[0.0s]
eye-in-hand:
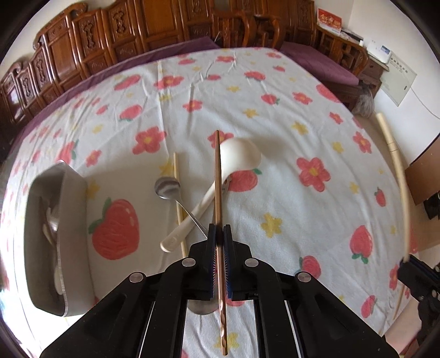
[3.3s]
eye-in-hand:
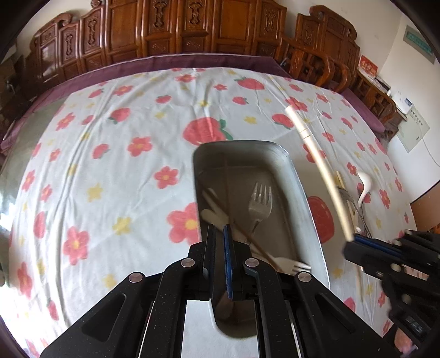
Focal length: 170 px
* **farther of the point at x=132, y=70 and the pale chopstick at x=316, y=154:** point at x=132, y=70
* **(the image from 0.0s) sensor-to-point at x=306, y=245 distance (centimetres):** 16.4
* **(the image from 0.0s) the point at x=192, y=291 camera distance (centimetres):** 6.7
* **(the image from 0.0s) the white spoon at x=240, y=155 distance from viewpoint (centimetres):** 18.8
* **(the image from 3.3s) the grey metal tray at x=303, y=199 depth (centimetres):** 17.4
